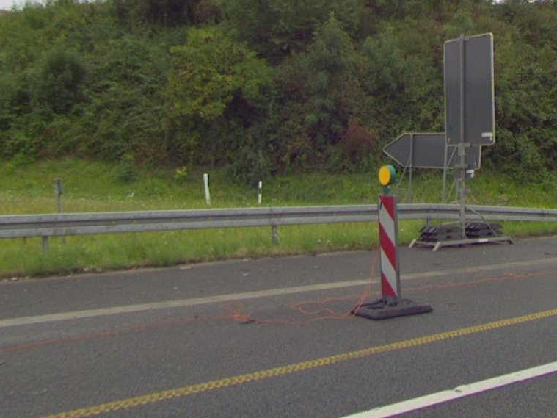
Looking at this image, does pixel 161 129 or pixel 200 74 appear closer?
pixel 200 74

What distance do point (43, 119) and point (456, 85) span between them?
27.4 meters

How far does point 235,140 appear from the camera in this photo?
34.0 m

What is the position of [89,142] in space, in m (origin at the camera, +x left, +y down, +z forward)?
(9.02, -3.09, 35.43)

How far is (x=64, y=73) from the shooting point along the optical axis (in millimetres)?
36503

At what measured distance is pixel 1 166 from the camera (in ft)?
118

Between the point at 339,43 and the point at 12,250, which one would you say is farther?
the point at 339,43

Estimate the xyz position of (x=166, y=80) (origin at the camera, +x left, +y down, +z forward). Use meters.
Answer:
(5.22, -5.86, 34.56)

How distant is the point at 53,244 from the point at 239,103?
2475 cm

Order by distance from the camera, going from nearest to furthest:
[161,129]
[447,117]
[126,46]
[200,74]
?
1. [447,117]
2. [200,74]
3. [161,129]
4. [126,46]

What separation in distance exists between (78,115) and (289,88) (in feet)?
35.1

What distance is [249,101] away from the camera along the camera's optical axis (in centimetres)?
3418

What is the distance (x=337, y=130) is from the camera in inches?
1304

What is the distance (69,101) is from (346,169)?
47.2 ft

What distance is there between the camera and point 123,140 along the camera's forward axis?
3545 centimetres

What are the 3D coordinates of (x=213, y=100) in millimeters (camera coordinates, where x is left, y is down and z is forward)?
(2873, -4719, 32839)

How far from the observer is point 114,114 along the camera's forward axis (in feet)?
116

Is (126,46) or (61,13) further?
(61,13)

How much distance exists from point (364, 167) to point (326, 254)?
2130 cm

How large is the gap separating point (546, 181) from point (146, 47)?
2234cm

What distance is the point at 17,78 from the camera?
128 feet

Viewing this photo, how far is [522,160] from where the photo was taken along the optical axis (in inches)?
1324

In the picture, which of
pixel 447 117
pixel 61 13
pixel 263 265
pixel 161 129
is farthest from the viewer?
pixel 61 13
